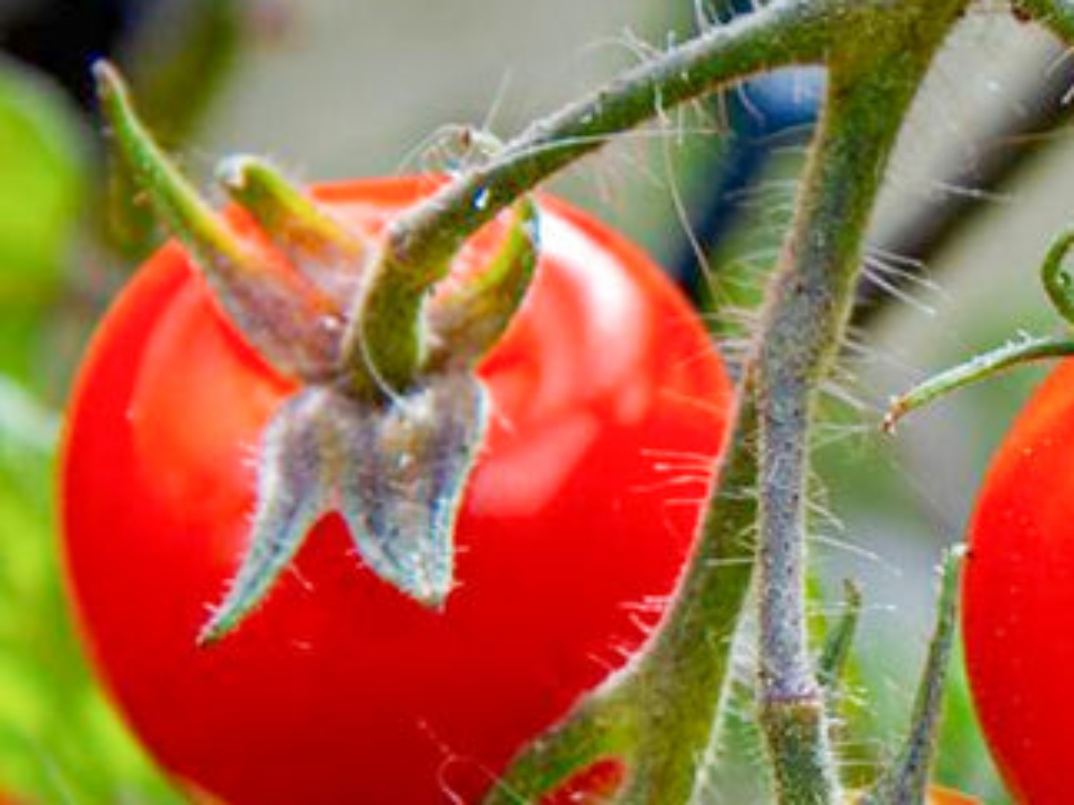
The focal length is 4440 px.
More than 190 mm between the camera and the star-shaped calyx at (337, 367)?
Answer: Yes.
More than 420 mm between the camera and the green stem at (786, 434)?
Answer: No.
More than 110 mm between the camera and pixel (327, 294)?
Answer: Yes.
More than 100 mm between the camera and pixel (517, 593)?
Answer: Yes.
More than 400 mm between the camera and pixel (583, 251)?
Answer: No.
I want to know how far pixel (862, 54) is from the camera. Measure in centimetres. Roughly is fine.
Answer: About 21 cm.
